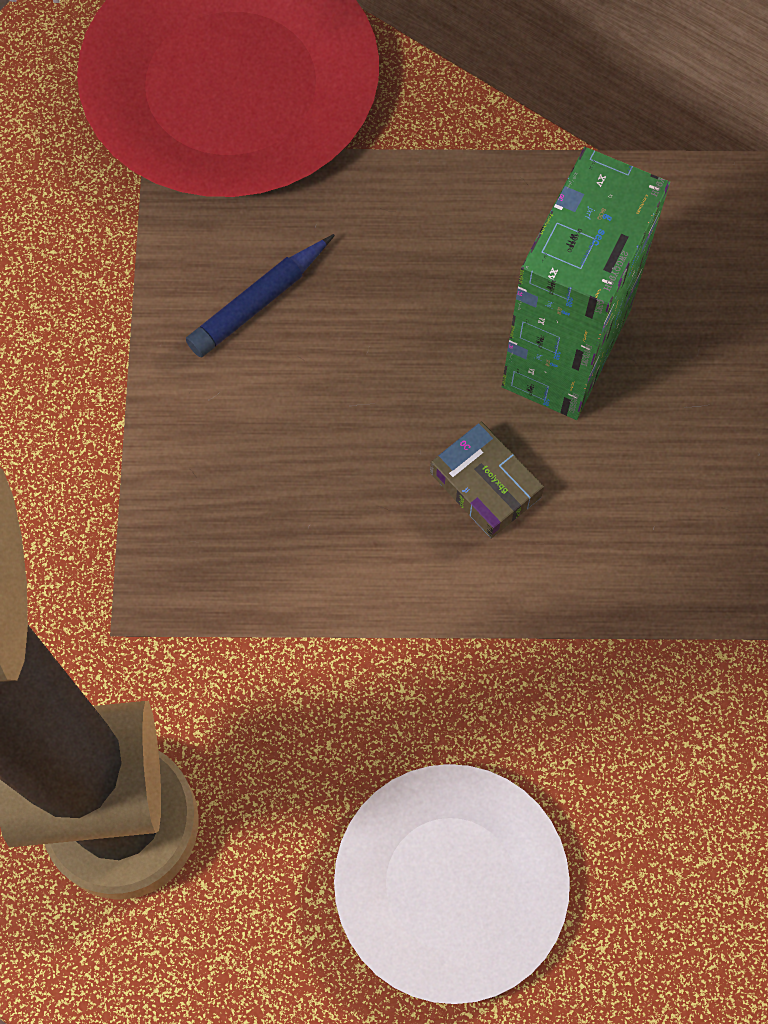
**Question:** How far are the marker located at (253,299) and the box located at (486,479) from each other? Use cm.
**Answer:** Looks like 21.9 centimetres.

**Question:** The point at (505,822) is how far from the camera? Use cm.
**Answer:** The depth is 103.7 centimetres.

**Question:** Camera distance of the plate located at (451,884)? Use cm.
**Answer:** It's roughly 102.9 centimetres from the lens.

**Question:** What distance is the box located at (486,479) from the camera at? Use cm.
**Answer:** The box located at (486,479) sits about 110.7 centimetres away.

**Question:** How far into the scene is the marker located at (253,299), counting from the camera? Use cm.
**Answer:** Close to 116.2 centimetres.

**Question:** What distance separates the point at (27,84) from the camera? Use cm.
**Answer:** 124.9 centimetres.

